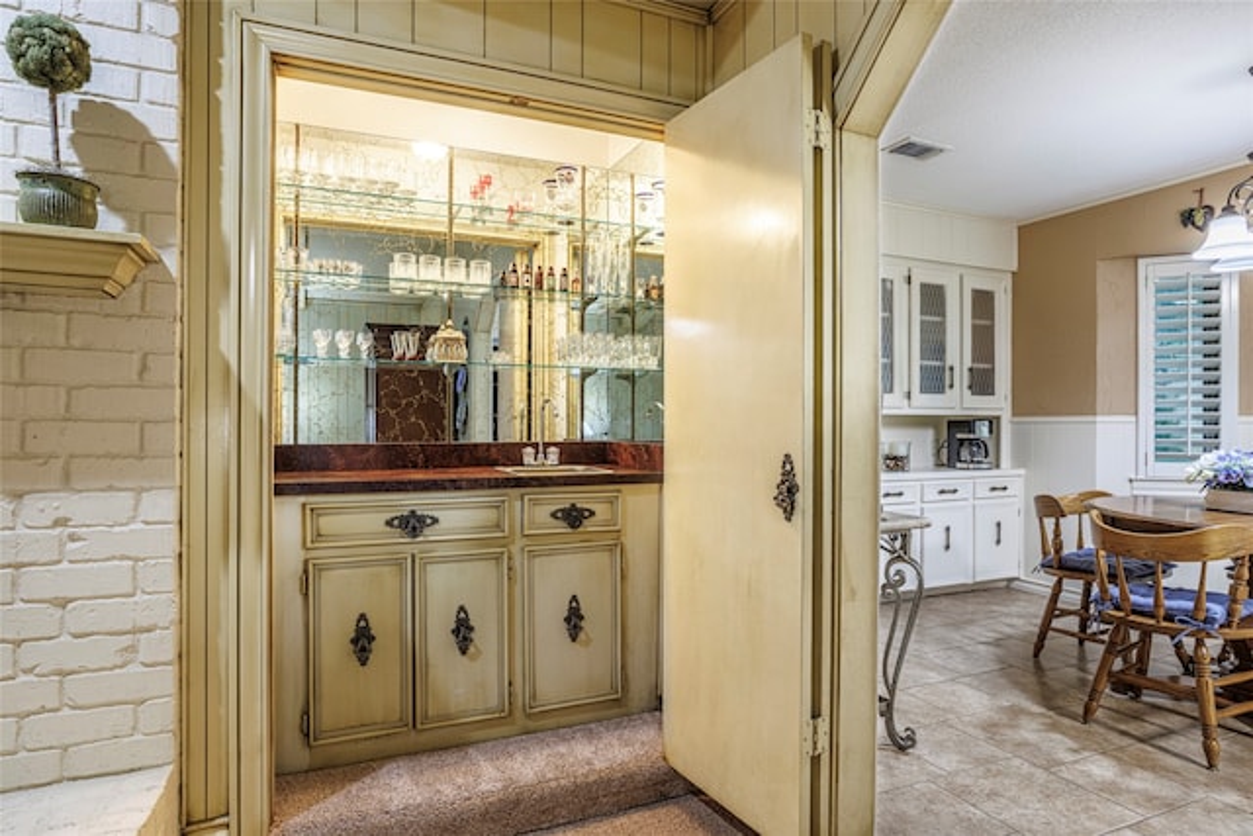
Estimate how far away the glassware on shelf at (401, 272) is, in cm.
329.1
